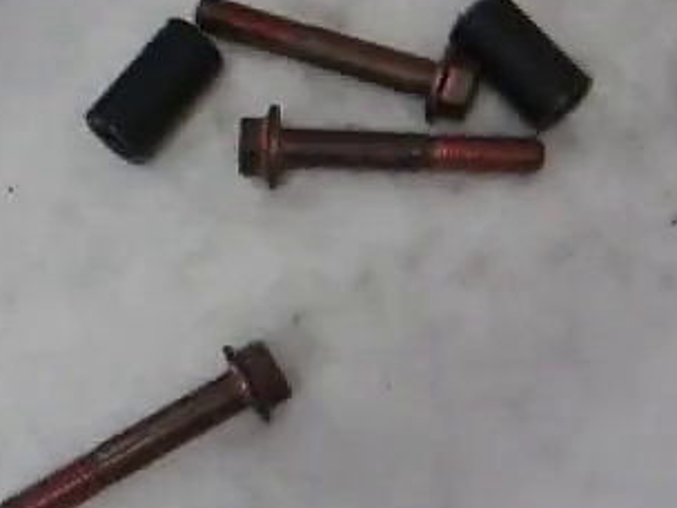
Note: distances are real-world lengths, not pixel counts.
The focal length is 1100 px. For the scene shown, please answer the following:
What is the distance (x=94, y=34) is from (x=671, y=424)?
16.1 cm

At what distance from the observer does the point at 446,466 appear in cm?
24.1

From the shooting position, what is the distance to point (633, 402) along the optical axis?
24.4cm

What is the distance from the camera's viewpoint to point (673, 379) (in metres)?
0.246

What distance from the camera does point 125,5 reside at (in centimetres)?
26.7

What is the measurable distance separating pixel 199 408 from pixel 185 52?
0.082 meters

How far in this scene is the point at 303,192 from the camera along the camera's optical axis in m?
0.256

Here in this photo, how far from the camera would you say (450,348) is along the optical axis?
0.810 feet

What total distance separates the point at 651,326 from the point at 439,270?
48mm

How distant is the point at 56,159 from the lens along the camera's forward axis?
0.257 m

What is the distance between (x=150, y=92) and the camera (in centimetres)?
25.1

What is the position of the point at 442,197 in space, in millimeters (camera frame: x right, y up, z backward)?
(24, 13, -256)

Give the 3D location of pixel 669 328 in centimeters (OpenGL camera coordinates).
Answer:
(7.3, -1.7, -24.8)

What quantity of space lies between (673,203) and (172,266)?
11.5 cm

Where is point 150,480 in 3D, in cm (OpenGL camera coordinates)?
(-4.2, -5.0, -24.0)

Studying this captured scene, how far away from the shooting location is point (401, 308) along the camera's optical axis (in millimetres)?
249

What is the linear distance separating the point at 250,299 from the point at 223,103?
0.157ft

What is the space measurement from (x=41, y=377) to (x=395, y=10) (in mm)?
120
